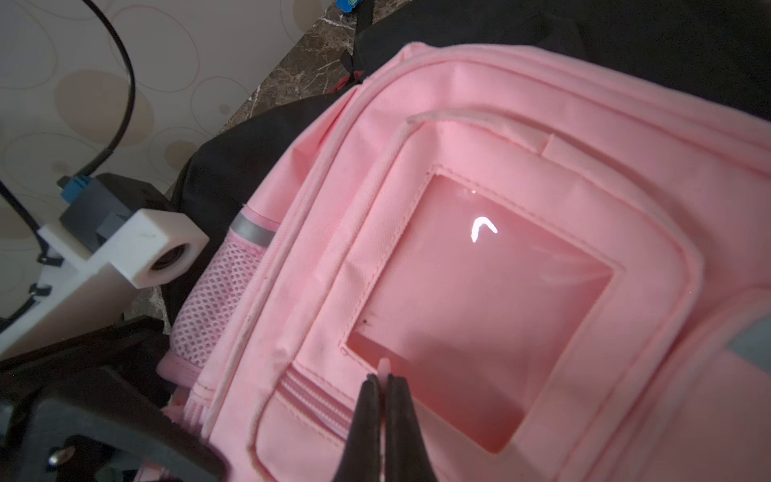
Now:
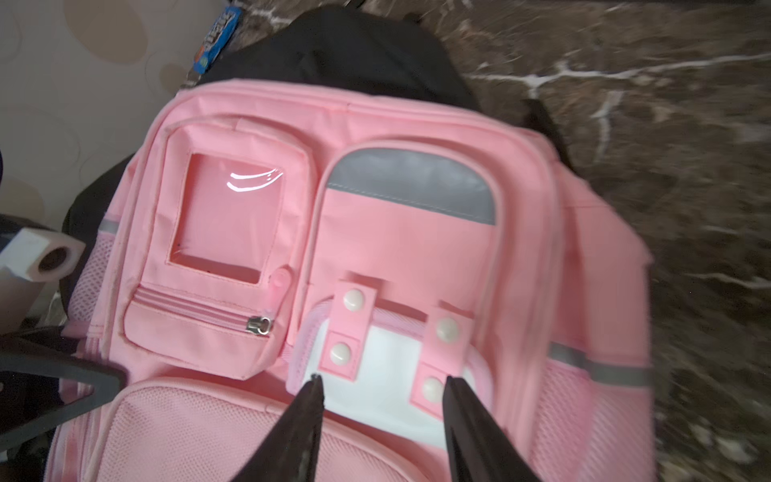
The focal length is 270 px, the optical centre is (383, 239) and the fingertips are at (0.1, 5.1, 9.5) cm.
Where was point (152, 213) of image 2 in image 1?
[340, 257]
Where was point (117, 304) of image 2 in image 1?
[241, 371]
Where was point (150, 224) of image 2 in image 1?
[331, 274]
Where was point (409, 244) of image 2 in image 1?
out of view
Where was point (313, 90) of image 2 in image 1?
[699, 108]
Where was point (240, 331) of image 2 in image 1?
out of view
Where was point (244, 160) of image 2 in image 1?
[535, 218]
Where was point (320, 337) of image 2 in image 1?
out of view
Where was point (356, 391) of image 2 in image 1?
out of view
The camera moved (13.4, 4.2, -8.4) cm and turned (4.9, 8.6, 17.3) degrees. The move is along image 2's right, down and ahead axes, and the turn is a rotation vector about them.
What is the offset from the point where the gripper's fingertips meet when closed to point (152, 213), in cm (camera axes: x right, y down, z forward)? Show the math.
Match in image 1: (340, 257)
Lens distortion: small
With the camera's turn undone = (340, 257) rotated by (-4.9, -8.6, -17.3) degrees = (308, 300)
Disparity in x = 308 - 152 = 156 px
Pixels from centre = 308 - 383 = -75 px
Depth = (focal length * move right - pixels from centre * move ahead) / disparity = (270 * 13.4 - (-75) * (-8.4)) / 156 = (3618 - 630) / 156 = 2988 / 156 = 19.2 cm
Right of the camera ≈ -16.4 cm
Down from the camera ≈ -1.7 cm
From the fingertips = (right, down, depth) - fingertips = (-16.4, -1.7, 19.2) - (0.1, 5.1, 9.5) = (-16.5, -6.8, 9.7) cm
Between the fingers? no
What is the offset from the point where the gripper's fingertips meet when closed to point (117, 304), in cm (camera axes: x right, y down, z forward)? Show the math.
Match in image 1: (241, 371)
Lens distortion: small
With the camera's turn undone = (241, 371) rotated by (-4.9, -8.6, -17.3) degrees = (233, 463)
Disparity in y = 463 - 304 = 159 px
Pixels from centre = 463 - 239 = 224 px
Depth = (focal length * move down - pixels from centre * move ahead) / disparity = (270 * 4.2 - 224 * (-8.4)) / 159 = (1134 - (-1881.6)) / 159 = 3015.6 / 159 = 19.0 cm
Right of the camera ≈ -18.8 cm
Down from the camera ≈ 4.3 cm
From the fingertips = (right, down, depth) - fingertips = (-18.8, 4.3, 19.0) - (0.1, 5.1, 9.5) = (-18.9, -0.8, 9.5) cm
Between the fingers? no
